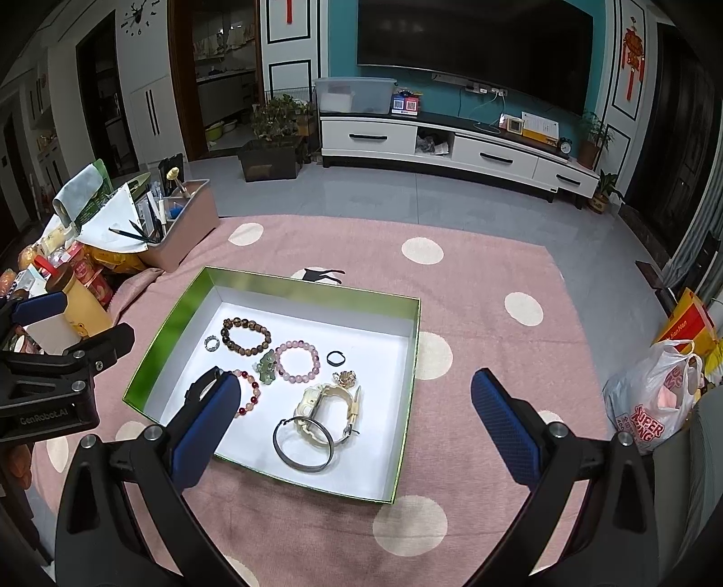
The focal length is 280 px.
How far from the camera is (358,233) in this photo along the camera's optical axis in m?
0.49

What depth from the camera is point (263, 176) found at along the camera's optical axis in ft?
5.41

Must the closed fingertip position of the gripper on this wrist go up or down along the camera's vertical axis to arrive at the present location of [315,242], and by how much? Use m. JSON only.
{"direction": "up", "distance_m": 0.126}

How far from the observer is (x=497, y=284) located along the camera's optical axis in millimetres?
412

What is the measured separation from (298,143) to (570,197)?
212.7cm

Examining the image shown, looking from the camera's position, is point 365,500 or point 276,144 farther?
point 276,144

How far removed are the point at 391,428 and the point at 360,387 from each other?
2.16 inches

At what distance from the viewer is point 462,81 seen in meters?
1.38

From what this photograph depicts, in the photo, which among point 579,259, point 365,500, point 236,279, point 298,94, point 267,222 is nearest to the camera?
point 365,500

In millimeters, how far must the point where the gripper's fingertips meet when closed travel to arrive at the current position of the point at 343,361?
193

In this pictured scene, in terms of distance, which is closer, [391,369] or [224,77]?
[391,369]

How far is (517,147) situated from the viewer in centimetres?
139.1

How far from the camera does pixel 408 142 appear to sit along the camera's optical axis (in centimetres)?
152.9

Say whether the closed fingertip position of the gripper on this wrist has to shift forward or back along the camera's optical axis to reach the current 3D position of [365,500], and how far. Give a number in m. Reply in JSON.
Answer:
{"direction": "forward", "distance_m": 0.031}

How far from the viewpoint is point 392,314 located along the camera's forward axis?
0.32 metres

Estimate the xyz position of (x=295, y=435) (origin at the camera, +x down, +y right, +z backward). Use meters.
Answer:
(0.147, -0.064, -0.257)

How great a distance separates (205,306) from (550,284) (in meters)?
0.56

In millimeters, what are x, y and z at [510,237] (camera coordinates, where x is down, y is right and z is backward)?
(-294, 804, -1289)

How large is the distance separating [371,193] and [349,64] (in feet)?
3.33

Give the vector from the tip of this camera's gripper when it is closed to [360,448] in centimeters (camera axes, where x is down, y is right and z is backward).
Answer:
(12.0, 0.1, -12.0)

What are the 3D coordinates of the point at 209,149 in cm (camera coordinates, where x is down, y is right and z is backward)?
(-151.3, -156.0, -233.8)

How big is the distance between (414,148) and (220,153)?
72.14 inches

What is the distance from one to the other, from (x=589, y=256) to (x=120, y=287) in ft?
6.64

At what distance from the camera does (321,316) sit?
1.132 ft

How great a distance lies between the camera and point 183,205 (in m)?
0.44

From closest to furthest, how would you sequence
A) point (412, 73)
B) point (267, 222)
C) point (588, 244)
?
point (267, 222)
point (588, 244)
point (412, 73)
